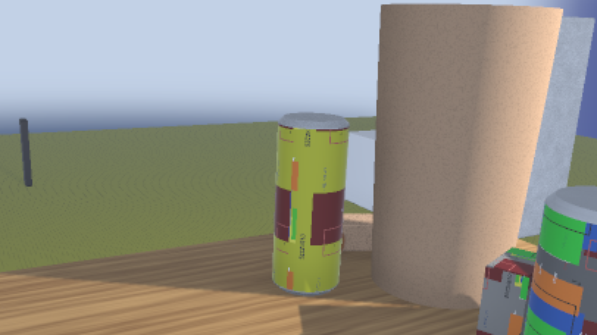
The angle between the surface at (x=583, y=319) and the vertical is 0°.
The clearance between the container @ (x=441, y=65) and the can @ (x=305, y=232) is 0.024m.
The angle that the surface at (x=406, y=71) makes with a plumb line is 2°.
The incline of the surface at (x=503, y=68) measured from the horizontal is 88°.
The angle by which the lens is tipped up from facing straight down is 77°.
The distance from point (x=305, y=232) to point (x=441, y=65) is 0.150m.
